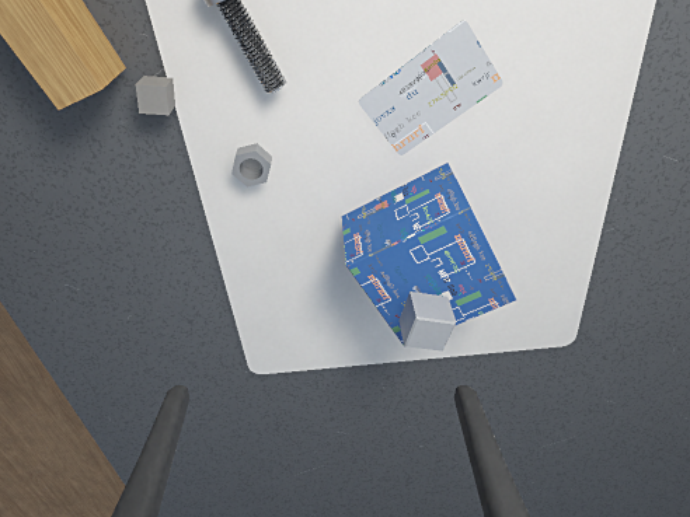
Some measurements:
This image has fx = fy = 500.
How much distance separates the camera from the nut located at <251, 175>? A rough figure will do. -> 364 mm.
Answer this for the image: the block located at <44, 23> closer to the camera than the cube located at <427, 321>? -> Yes.
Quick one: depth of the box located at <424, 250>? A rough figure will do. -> 340 mm.
